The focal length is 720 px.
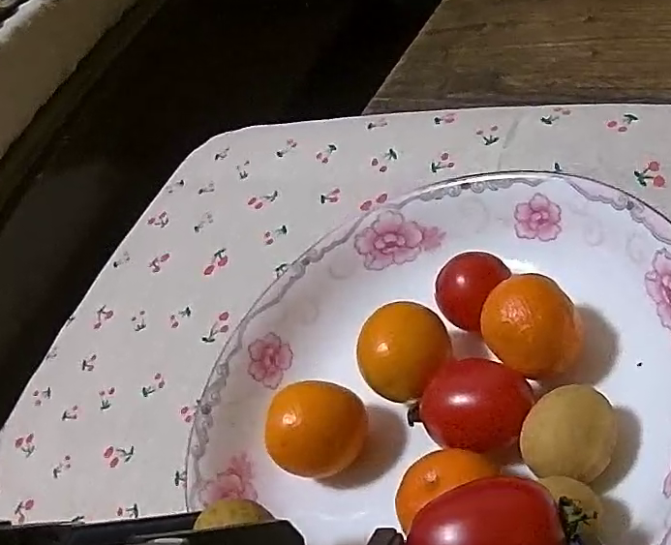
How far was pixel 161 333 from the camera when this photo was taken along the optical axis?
363mm

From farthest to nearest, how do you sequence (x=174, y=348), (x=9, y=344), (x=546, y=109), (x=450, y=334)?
1. (x=9, y=344)
2. (x=174, y=348)
3. (x=546, y=109)
4. (x=450, y=334)

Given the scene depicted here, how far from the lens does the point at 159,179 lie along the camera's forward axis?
1.735ft

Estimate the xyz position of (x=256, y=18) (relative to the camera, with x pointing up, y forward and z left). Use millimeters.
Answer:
(226, 617, 77)

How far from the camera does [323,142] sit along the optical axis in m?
0.395

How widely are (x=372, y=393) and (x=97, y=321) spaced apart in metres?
0.206

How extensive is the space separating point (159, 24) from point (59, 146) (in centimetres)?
13.6

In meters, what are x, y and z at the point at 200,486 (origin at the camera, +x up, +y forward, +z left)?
(-0.072, 0.241, 0.048)

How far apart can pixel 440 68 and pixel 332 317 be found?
206 millimetres

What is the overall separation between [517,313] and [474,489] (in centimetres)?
8.8

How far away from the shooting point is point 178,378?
334mm

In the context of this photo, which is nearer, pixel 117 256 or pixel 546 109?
pixel 546 109

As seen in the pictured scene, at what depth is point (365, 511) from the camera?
0.761ft

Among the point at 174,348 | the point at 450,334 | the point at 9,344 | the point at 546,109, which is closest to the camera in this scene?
the point at 450,334

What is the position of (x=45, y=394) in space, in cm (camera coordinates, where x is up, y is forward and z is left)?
(-6.3, 38.4, 16.7)

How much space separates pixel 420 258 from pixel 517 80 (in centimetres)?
15.1

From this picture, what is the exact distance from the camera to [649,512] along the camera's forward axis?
172mm

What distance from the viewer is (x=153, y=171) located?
52.5cm

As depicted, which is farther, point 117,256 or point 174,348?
point 117,256

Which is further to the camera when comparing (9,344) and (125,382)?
(9,344)

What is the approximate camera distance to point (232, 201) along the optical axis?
0.411m

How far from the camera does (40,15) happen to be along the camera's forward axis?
445 mm

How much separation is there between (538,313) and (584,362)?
0.101 feet
